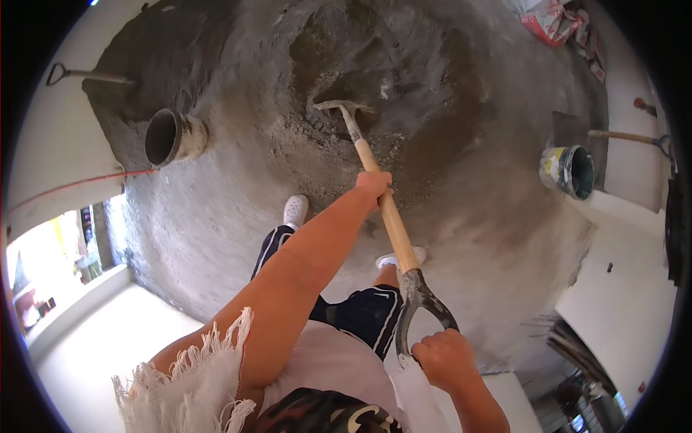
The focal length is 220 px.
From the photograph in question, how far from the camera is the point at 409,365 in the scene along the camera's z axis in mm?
184

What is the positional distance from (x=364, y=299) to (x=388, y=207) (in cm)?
35.6

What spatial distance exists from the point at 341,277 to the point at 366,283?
15.7 cm

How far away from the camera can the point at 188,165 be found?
1.086 metres

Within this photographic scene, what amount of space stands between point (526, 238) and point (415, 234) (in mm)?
827

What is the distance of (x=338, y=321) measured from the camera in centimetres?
55.9

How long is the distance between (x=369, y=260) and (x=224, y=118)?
1.165 metres

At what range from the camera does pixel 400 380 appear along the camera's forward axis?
0.171 m

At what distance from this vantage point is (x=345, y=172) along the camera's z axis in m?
0.962

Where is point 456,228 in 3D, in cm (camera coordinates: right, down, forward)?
(61.3, -1.0, 113.1)

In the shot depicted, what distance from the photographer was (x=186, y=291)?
1.431 m

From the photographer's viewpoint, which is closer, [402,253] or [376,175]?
[402,253]

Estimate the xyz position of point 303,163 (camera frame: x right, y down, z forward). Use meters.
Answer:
(-0.201, -0.318, 1.006)

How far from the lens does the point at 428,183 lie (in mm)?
1038

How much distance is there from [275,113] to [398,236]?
870 millimetres

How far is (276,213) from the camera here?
3.844 feet

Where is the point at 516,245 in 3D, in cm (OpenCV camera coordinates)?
(112.3, 9.8, 113.8)

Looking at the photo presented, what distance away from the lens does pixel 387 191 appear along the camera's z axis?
486 mm

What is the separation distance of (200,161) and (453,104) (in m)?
1.413
